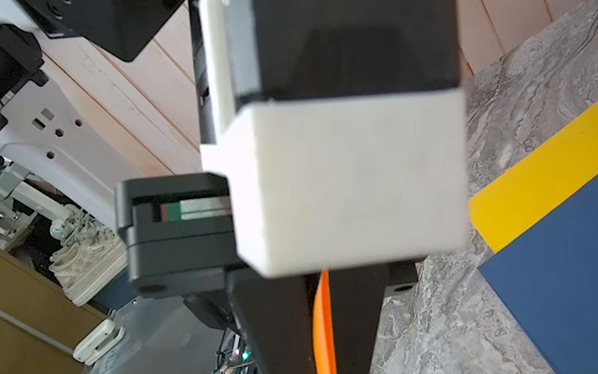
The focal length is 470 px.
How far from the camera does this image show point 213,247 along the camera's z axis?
0.121 meters

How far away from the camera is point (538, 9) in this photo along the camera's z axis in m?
0.612

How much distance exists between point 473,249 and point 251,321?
1.177 ft

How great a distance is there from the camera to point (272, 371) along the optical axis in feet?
0.392

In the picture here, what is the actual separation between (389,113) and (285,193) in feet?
0.053

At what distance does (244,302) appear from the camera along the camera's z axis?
11.9cm

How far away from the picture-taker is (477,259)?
0.417 meters

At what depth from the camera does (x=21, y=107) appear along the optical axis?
1.276ft

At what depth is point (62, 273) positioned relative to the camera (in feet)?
3.124

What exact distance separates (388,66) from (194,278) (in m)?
0.080

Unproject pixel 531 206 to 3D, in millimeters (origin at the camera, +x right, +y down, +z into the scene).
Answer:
(218, 17, 411)

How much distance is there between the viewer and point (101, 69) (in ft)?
2.530

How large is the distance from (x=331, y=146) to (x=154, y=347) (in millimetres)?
805

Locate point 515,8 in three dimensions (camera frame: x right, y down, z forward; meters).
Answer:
(0.287, -0.215, 0.617)

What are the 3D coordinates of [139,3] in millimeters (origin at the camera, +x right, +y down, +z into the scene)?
(-57, -61, 191)

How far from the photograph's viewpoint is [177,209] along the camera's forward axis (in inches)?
4.95
